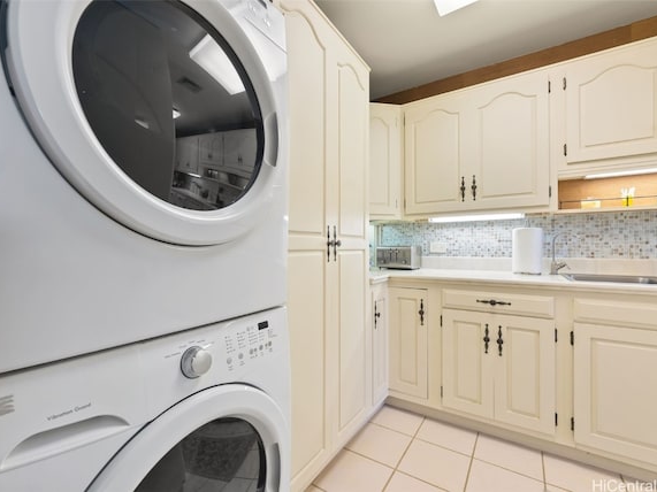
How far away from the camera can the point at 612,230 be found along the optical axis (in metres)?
1.91

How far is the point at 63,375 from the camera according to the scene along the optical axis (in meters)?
0.41

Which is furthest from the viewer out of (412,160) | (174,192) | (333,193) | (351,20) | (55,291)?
(412,160)

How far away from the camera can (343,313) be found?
1487 millimetres

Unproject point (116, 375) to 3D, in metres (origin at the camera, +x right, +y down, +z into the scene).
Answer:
(-0.32, 0.20, 0.46)

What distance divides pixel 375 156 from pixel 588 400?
71.0 inches

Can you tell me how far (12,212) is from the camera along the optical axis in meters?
0.36

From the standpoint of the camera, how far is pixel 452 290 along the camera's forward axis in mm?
1841

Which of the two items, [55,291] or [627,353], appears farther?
[627,353]

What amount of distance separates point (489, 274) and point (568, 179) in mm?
719

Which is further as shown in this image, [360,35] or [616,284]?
[360,35]

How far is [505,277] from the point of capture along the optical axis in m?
1.82

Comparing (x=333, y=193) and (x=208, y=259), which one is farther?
(x=333, y=193)

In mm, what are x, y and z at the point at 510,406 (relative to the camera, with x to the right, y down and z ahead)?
(972, 863, 1689)

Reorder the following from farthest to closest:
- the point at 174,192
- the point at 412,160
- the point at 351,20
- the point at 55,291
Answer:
the point at 412,160 > the point at 351,20 > the point at 174,192 > the point at 55,291

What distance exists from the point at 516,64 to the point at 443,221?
110cm

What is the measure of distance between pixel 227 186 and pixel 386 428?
5.80 feet

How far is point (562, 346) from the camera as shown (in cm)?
158

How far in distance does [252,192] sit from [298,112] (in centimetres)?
63

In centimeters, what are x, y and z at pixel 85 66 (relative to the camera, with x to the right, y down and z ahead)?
(-36, -27, 44)

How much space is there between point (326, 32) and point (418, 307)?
1555 millimetres

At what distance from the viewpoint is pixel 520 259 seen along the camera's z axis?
1.94 metres

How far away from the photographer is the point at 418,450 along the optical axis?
1635 mm
